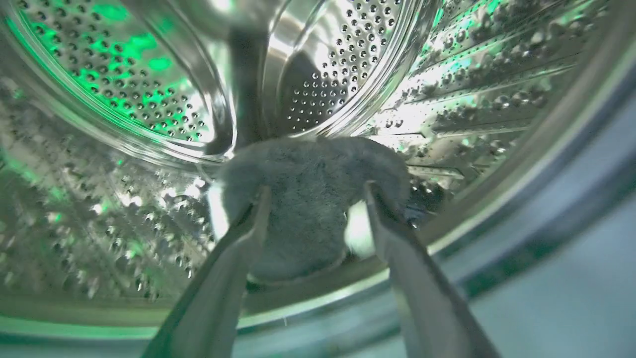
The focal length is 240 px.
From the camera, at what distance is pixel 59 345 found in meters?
0.104

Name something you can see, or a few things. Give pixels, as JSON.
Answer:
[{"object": "washing machine", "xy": [472, 75]}, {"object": "plush laundry", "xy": [311, 168]}, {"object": "drum", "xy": [348, 60]}]
